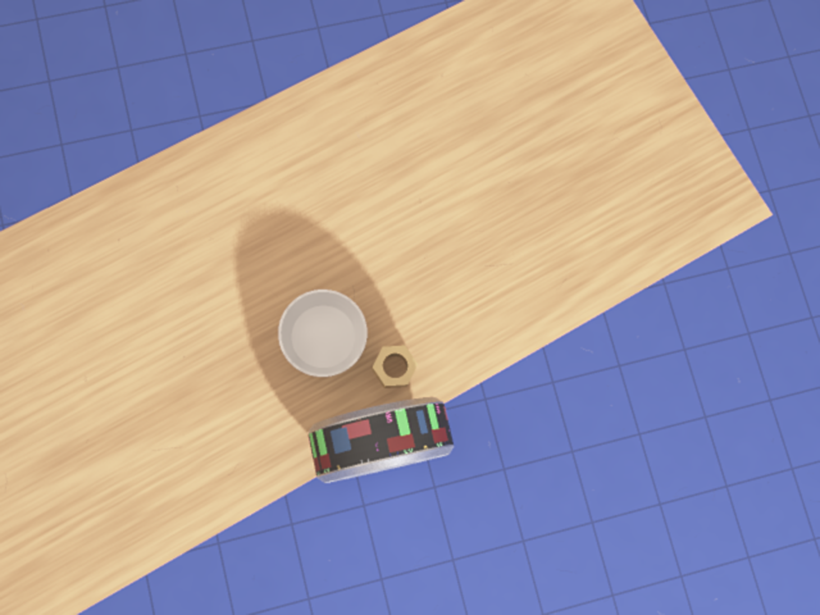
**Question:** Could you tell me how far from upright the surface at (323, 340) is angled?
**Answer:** 90°.

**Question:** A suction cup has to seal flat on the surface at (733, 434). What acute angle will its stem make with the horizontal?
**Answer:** 90°.

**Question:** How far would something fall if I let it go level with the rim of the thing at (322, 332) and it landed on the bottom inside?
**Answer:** 1.5 cm.

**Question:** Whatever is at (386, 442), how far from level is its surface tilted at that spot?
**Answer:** 1°.

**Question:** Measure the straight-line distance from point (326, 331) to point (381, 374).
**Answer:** 4.8 cm.

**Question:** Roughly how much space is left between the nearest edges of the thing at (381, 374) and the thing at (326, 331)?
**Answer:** 1.1 cm.

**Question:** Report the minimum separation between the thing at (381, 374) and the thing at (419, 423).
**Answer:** 1.5 cm.

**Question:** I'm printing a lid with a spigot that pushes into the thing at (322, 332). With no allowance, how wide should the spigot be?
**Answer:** 5.4 cm.

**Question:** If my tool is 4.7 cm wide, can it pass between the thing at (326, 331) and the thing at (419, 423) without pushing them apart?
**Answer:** No.

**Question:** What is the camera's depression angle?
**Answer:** 78°.

